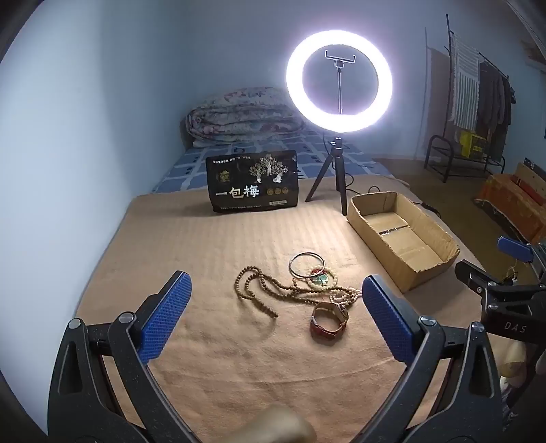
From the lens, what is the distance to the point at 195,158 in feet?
3.418

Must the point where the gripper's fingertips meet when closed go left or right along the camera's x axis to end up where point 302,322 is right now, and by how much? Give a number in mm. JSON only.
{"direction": "right", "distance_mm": 45}

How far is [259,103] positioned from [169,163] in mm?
605

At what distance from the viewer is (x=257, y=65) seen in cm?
130.8

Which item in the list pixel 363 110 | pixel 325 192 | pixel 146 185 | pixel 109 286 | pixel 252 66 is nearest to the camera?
pixel 109 286

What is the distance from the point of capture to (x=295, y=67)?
0.375 m

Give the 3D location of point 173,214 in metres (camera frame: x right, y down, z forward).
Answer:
(-0.291, -0.002, 0.559)

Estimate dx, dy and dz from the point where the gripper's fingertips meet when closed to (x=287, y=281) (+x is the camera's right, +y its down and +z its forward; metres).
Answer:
(0.024, 0.087, 0.237)

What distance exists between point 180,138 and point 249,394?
4.121ft

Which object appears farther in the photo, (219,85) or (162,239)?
(219,85)

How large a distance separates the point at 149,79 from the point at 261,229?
2.711ft

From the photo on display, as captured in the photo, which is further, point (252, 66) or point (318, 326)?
point (252, 66)

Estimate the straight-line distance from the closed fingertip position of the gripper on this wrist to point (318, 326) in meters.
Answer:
0.206

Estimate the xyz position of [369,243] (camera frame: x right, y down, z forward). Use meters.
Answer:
(0.206, 0.062, 0.416)

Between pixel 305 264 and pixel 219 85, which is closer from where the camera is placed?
pixel 305 264

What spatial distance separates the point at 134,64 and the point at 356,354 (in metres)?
1.057

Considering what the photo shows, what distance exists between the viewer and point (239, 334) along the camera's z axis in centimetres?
28.1

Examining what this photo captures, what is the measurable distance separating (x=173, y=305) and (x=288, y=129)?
4.149 ft

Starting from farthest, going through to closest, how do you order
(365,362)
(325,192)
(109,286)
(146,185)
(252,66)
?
(252,66)
(146,185)
(325,192)
(109,286)
(365,362)

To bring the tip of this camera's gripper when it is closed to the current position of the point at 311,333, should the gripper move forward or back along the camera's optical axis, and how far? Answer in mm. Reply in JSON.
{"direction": "forward", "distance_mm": 149}

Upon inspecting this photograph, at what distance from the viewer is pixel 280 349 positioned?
26.0 centimetres

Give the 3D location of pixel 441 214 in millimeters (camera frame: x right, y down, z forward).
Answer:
(1135, -6, 1092)

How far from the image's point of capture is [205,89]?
1.359 metres

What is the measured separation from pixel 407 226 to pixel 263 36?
1604 millimetres

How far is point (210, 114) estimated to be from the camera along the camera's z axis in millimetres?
1078

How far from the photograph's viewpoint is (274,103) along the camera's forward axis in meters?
1.109

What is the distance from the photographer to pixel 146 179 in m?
0.718
